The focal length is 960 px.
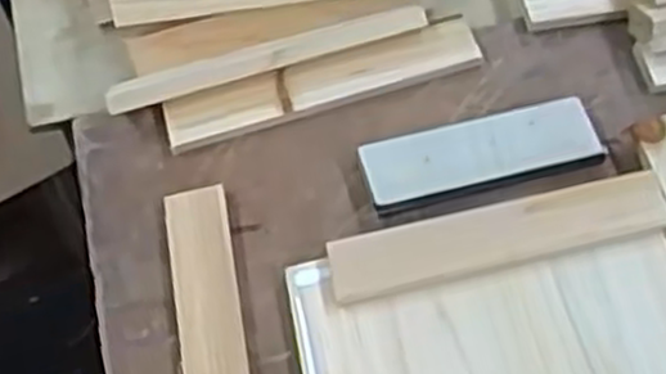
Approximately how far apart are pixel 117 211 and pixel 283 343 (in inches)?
3.98

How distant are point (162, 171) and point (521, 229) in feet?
0.565

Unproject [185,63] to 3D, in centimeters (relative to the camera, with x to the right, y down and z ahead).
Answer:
(-7.3, -6.2, 48.7)

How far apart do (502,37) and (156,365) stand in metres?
0.233

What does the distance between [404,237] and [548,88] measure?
0.377 feet

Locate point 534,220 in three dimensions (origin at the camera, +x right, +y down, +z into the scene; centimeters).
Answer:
(9.1, 1.5, 43.0)

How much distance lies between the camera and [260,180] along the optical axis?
0.465m

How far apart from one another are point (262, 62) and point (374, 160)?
74mm

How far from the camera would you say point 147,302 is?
44.4 centimetres

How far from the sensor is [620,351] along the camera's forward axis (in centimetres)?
41.0

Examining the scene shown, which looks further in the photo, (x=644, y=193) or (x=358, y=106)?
(x=358, y=106)

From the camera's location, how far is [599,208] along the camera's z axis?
0.431m

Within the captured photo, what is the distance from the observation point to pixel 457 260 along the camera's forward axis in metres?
0.426

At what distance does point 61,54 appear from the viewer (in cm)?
50.8

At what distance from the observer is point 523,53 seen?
19.04 inches

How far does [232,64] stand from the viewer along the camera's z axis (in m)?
0.470

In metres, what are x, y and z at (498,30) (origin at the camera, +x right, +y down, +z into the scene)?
(0.085, -0.081, 0.490)

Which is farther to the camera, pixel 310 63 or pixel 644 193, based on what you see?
pixel 310 63

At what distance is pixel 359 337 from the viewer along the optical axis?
0.422 metres

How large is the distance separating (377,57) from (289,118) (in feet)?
0.175
